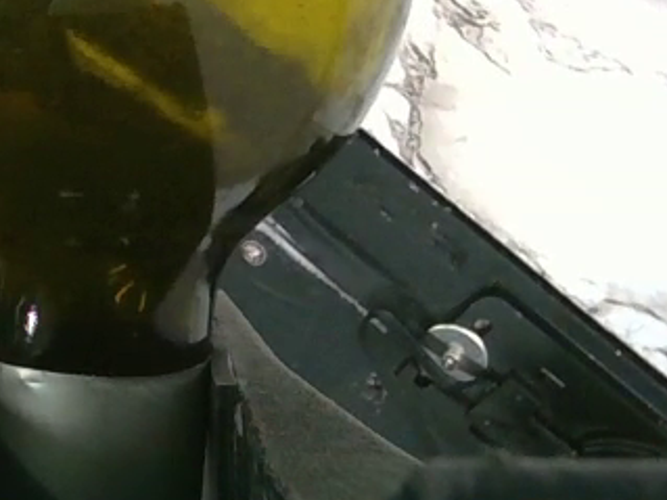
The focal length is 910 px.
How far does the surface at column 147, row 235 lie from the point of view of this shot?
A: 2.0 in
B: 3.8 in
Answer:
B
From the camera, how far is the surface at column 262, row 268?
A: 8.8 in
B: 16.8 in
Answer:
B
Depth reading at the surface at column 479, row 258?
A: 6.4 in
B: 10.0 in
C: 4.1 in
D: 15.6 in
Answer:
D
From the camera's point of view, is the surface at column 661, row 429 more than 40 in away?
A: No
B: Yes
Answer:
A
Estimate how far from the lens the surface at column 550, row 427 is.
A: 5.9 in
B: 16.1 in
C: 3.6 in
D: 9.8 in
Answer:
B
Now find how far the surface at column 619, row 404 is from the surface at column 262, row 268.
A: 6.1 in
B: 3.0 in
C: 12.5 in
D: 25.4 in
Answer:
A
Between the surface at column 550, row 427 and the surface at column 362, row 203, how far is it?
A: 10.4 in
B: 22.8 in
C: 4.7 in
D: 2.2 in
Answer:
C
